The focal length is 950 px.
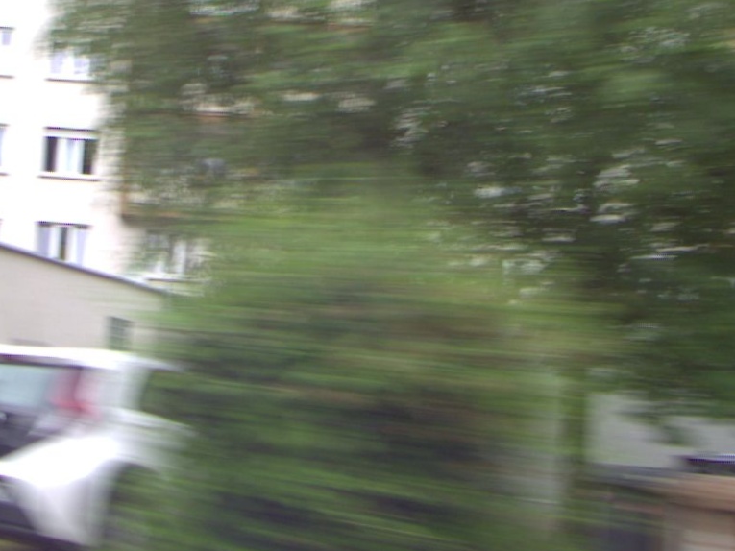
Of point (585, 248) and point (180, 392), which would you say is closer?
point (180, 392)

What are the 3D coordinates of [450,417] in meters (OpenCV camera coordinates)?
(0.28, 0.48, 3.41)

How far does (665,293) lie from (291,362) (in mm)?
7539

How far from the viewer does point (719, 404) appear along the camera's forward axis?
31.6ft

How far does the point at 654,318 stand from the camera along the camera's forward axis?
424 inches

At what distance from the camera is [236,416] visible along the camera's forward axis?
3.40 meters

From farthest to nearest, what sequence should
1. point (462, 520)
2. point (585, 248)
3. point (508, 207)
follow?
point (585, 248) → point (508, 207) → point (462, 520)

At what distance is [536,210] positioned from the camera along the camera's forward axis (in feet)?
33.5

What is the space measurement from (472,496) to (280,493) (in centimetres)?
67

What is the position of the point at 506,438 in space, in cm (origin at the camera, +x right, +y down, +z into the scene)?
(47, 55, 343)

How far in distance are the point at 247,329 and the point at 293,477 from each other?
57 cm

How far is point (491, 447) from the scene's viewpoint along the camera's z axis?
3.49 m

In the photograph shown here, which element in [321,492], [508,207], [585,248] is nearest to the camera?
[321,492]

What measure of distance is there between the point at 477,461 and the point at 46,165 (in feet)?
85.0

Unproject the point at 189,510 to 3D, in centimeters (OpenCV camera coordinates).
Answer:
(-66, 85, 348)

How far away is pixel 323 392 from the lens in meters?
3.38

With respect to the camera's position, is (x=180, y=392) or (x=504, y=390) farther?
(x=180, y=392)

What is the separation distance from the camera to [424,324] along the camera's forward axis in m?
3.32

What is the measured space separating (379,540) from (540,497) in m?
0.75

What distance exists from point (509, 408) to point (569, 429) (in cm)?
51

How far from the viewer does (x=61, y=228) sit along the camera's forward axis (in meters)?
26.6

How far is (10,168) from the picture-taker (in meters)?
26.4
